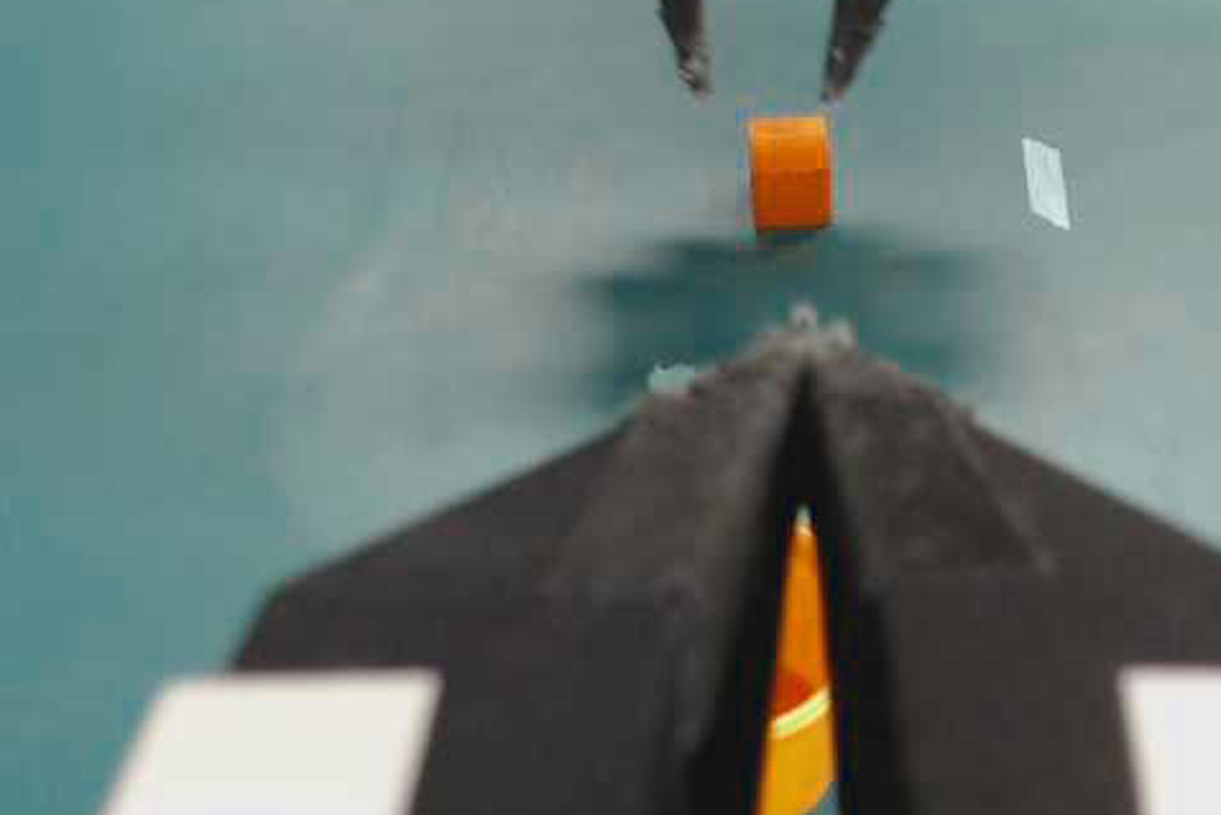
the block_width: 2.5cm
the block length estimate: 3.6cm
